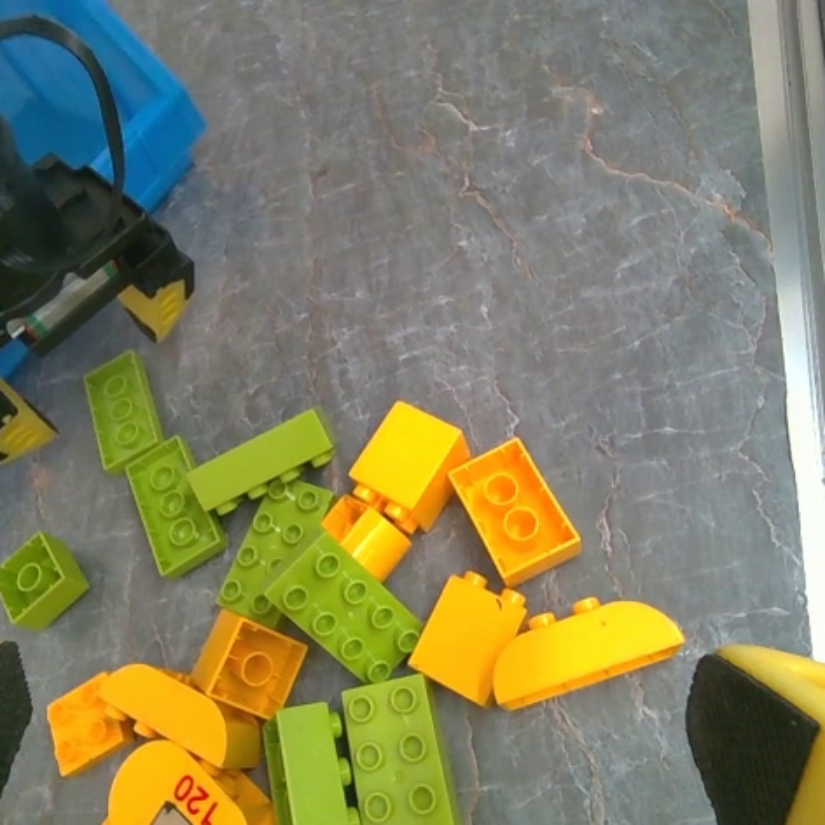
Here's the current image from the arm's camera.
<question>Are the gripper fingertips closer than 0.4 metres to the green brick at pixel (186, 533)? Yes or no?</question>
<answer>Yes</answer>
<question>Quick one: lateral offset from the jaws to the orange brick at pixel (88, 734) in m? Round it. Number only. Count right as positive.</question>
<answer>-0.11</answer>
<question>How much reach is still needed along the approach axis to get level with the orange brick at pixel (88, 734) in m? Round it. Number only.</question>
<answer>0.13</answer>
<question>distance gripper fingertips→the orange block at pixel (523, 525) in m? Round it. Number only.</question>
<answer>0.18</answer>
<question>In camera terms, does the TCP go up or down to point at the orange brick at pixel (88, 734)?</question>
<answer>down</answer>
